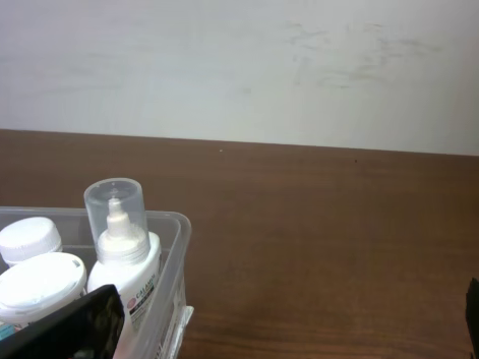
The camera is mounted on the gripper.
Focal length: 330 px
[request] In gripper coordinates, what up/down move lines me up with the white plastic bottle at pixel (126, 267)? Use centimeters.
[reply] 6 down
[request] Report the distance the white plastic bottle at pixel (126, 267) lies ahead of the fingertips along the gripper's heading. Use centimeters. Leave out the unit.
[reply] 8
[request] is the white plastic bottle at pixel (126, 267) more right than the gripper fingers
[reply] No.
